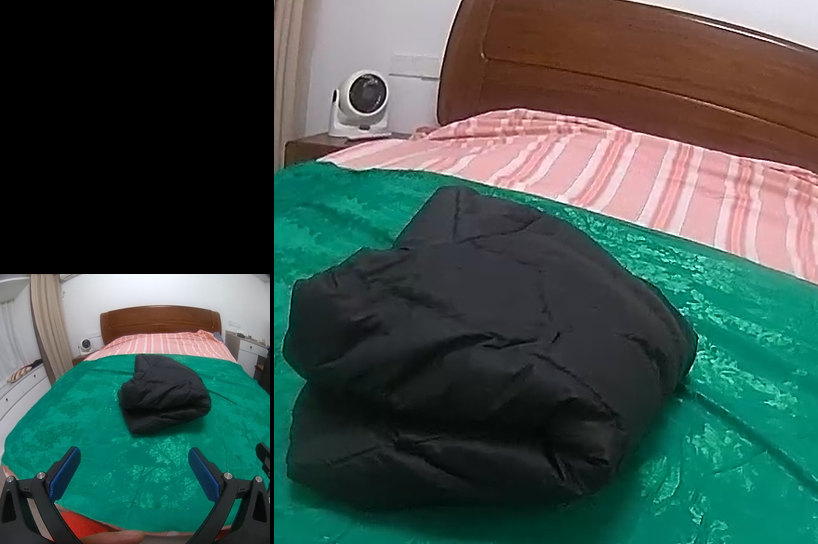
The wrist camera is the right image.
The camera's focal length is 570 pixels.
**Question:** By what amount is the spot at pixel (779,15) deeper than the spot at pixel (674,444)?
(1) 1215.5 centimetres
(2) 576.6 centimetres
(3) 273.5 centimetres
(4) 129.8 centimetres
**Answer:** (4)

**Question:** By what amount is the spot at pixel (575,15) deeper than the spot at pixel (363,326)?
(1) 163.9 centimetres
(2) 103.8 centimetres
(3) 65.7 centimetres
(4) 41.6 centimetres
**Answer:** (1)

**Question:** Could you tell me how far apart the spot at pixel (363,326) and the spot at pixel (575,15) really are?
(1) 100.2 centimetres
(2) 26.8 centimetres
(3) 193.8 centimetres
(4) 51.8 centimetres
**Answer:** (3)

